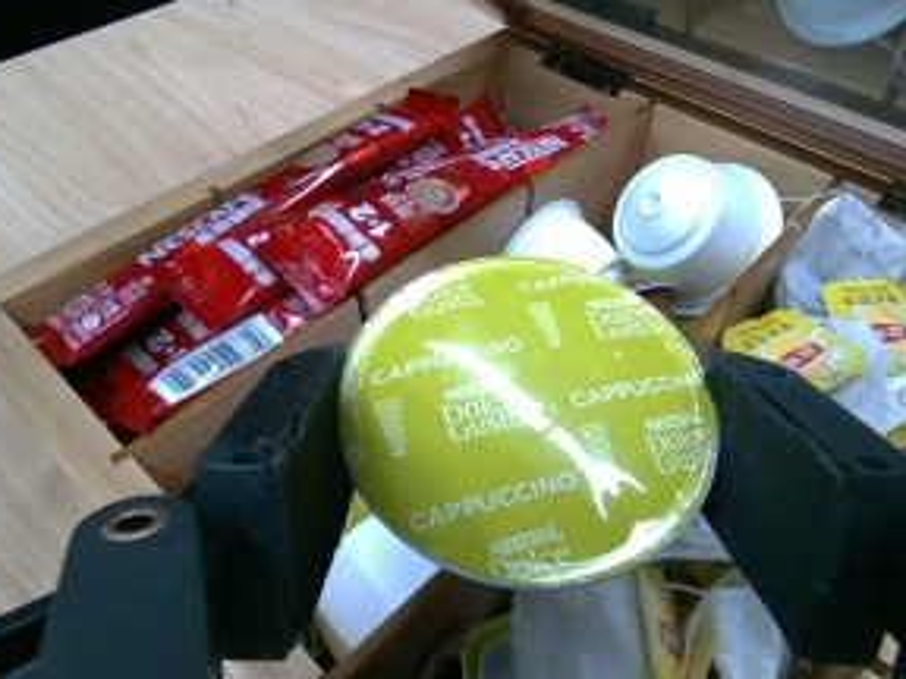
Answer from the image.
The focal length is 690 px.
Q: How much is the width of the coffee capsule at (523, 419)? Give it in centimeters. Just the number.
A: 4.7
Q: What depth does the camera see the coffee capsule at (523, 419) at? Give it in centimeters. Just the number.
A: 8.3
